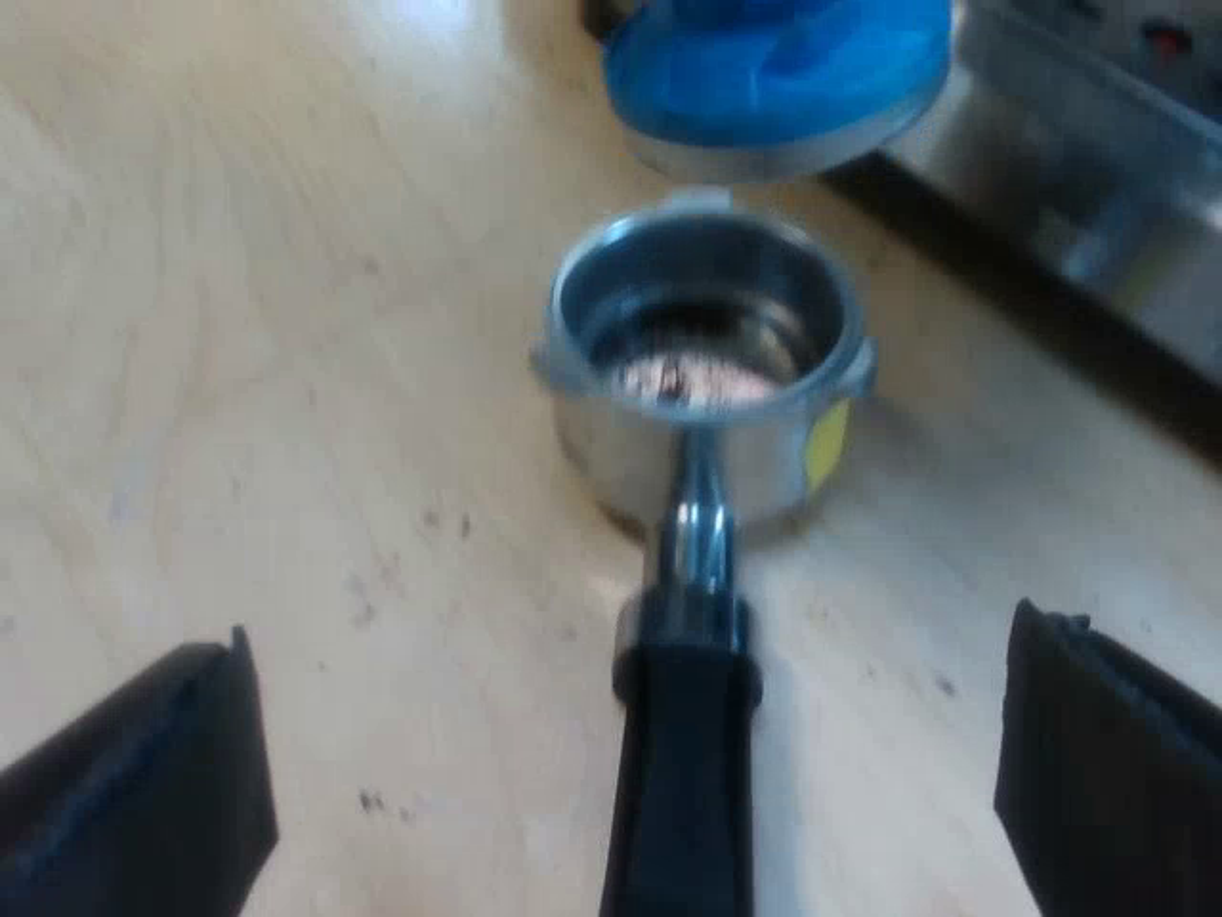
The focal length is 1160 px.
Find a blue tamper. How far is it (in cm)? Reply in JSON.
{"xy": [774, 77], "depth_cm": 16.0}
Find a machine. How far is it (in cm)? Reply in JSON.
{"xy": [1108, 172], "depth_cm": 22.6}
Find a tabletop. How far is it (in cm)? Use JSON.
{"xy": [287, 383], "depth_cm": 25.7}
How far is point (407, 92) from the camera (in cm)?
31.6
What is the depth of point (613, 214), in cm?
28.8
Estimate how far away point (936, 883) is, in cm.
19.4
